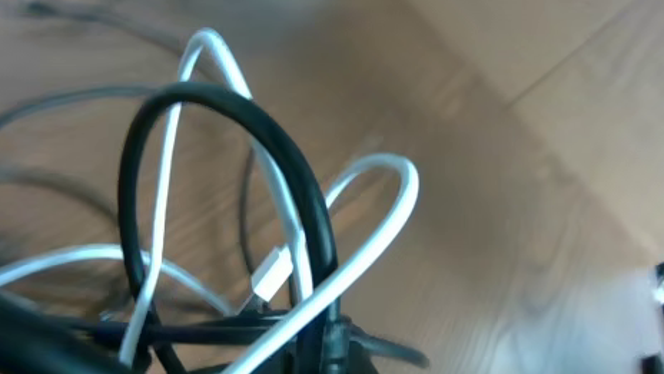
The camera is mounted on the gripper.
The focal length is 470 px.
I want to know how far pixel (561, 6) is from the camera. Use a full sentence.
Pixel (561, 6) lies at roughly 79.1 centimetres from the camera.
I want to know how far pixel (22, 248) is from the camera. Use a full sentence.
Pixel (22, 248) lies at roughly 23.3 centimetres from the camera.
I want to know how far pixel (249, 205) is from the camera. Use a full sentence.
Pixel (249, 205) lies at roughly 34.7 centimetres from the camera.
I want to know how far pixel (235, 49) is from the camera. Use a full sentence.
Pixel (235, 49) lies at roughly 45.9 centimetres from the camera.
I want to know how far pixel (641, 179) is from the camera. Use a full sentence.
Pixel (641, 179) lies at roughly 83.6 centimetres from the camera.
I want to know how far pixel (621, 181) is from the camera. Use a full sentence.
Pixel (621, 181) lies at roughly 85.3 centimetres from the camera.
